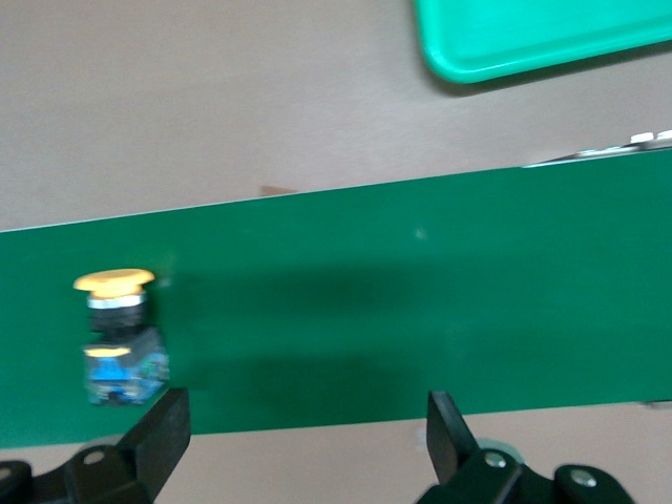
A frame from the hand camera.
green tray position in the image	(536, 36)
